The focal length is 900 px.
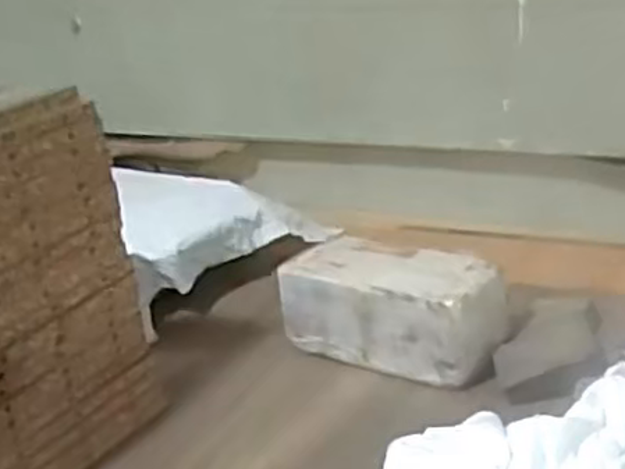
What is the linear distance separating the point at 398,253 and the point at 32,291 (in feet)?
1.203

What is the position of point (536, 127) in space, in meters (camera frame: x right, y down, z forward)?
(0.308, -0.148, 1.212)

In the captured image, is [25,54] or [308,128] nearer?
[308,128]

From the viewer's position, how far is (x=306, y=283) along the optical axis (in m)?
0.931

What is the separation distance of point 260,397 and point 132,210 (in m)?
0.290

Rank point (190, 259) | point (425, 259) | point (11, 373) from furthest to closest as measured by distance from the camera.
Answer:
1. point (190, 259)
2. point (425, 259)
3. point (11, 373)

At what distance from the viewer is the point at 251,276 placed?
116.1cm

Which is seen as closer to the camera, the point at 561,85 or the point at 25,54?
the point at 561,85

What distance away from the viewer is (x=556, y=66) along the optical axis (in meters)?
1.187

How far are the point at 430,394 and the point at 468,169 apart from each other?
1.629 feet

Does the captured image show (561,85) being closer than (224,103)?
Yes

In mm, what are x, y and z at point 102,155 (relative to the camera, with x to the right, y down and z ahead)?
(-184, -70, 821)

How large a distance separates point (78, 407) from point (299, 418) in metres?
0.200

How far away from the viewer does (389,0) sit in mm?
1288

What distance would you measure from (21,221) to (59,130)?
3.30 inches

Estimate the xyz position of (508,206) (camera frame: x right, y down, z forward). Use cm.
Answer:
(28.3, -4.0, 127.6)

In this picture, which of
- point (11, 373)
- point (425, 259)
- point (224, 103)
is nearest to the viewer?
point (11, 373)

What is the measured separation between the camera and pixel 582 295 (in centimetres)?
99.4

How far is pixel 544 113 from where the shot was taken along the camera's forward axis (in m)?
1.209

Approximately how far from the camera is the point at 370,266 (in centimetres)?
92.9

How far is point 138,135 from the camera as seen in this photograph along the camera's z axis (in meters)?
1.478

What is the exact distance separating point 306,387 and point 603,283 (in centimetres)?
37.0

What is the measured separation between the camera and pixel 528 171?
1.245 m
